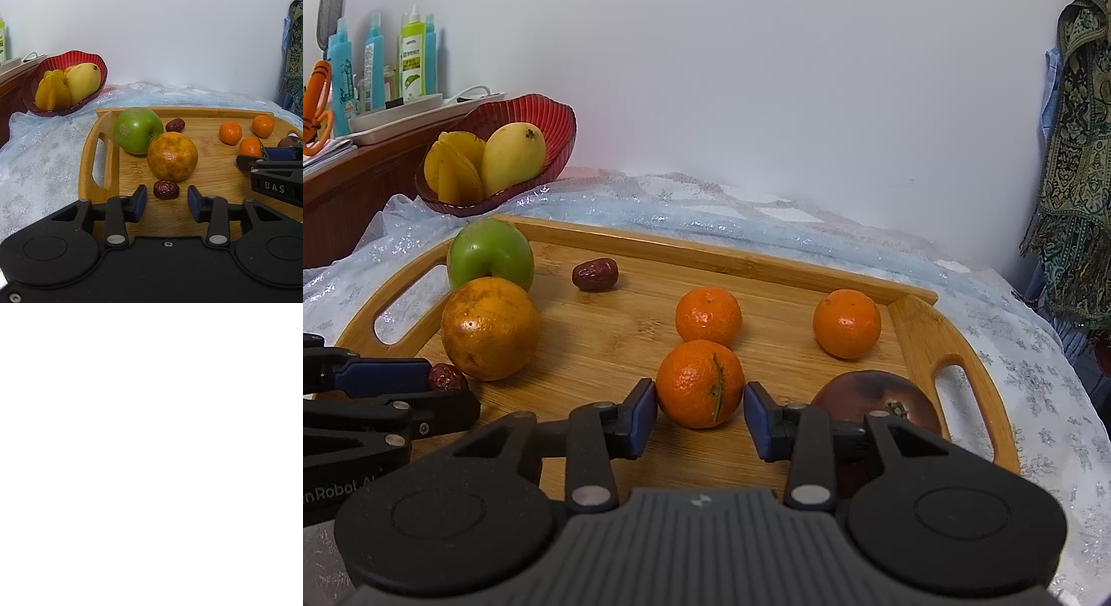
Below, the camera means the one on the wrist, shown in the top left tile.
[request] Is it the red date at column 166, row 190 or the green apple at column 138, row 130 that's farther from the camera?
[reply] The green apple
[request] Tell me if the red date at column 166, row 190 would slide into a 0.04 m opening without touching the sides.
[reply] Yes
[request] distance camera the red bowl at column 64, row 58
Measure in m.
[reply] 0.366 m
